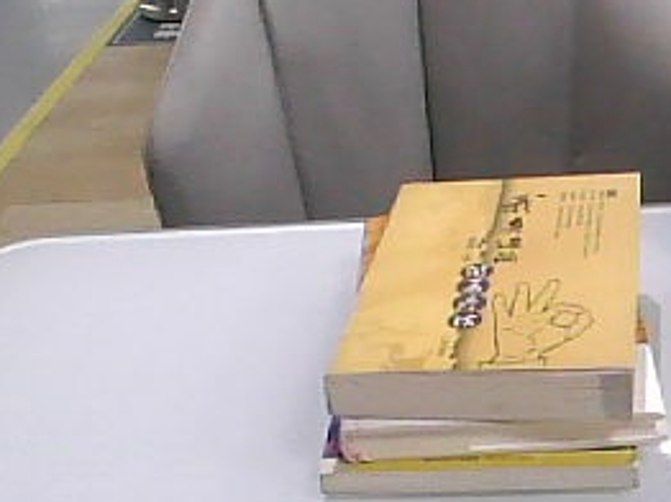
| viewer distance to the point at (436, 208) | 0.733 m |
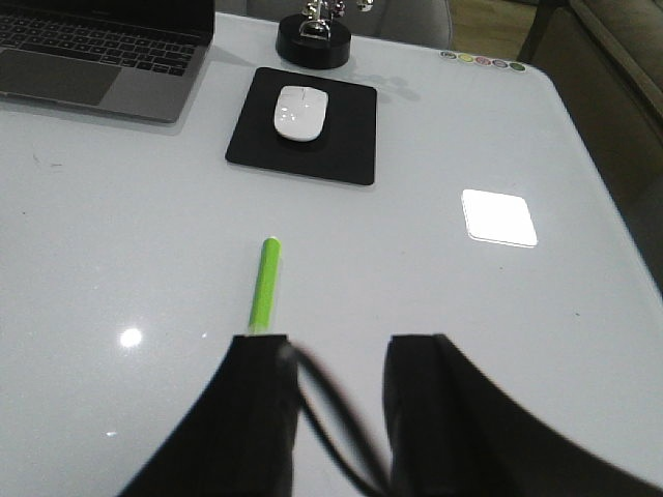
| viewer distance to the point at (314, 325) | 0.423 m |
